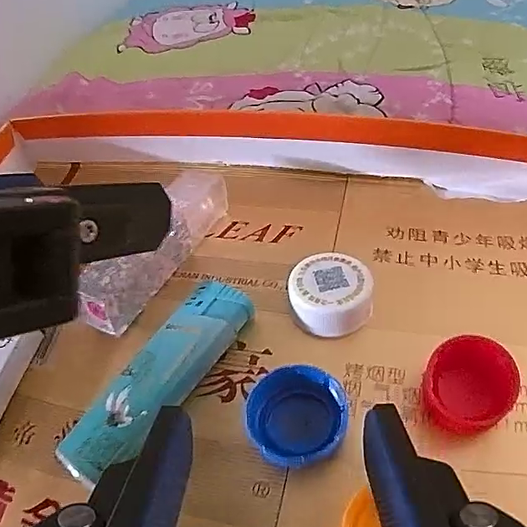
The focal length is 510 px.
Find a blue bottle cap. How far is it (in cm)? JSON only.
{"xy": [298, 405], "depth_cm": 15.6}
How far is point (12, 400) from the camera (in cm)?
17.2
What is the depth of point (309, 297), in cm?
17.1
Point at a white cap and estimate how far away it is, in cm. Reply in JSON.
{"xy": [330, 288], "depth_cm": 17.3}
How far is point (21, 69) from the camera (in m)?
0.361
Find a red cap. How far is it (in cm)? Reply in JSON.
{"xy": [470, 379], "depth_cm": 15.6}
